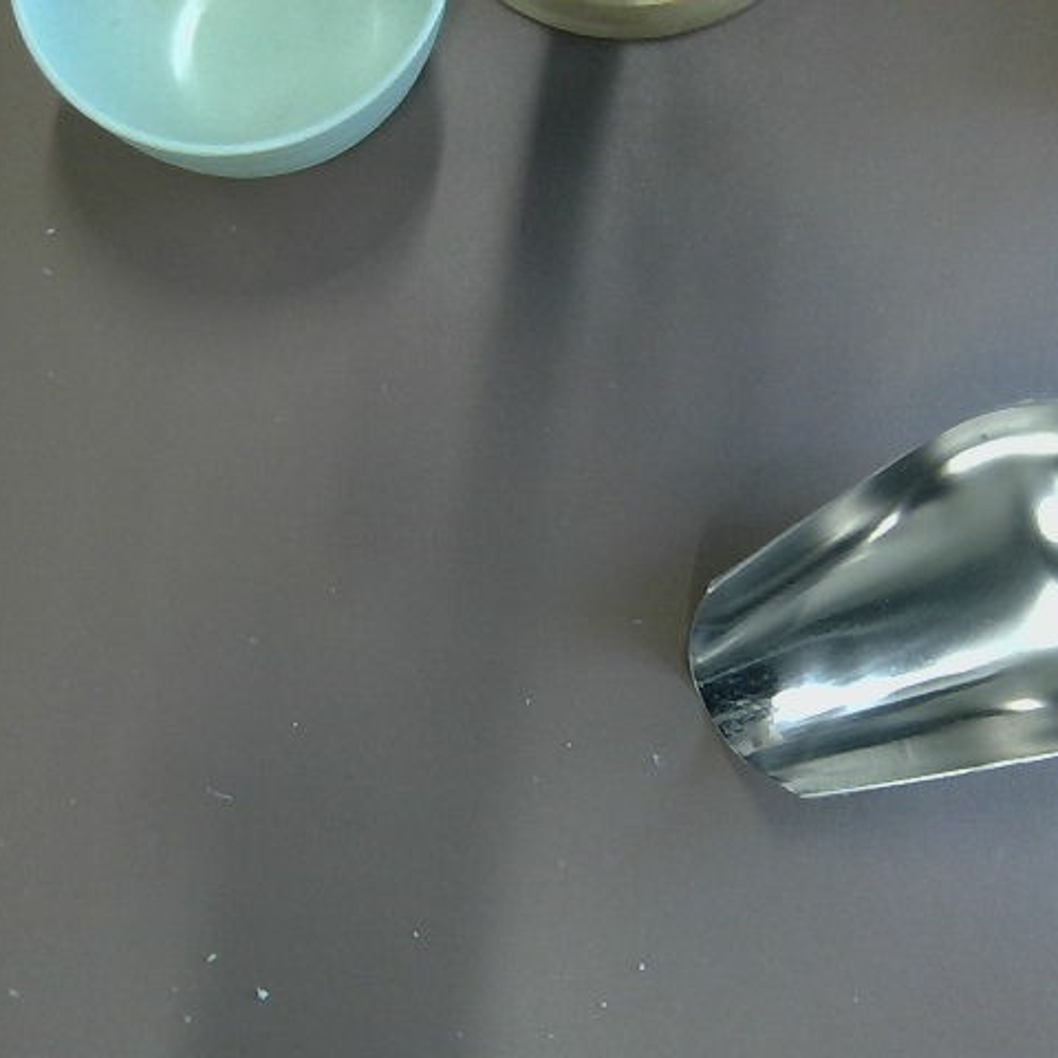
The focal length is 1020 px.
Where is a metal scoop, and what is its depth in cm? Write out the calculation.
Pixel: (951, 598)
Edge pixels: (910, 453), (970, 771)
Apparent size = √((970 - 910)² + (771 - 453)²) = 324 px
Actual size ≈ 9.3 cm
Depth = focal length · actual size / apparent size = 1020 · 9.3 / 324 = 29.3 cm
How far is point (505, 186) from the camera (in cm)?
34.2
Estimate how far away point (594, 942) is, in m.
0.315
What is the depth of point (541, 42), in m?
0.347
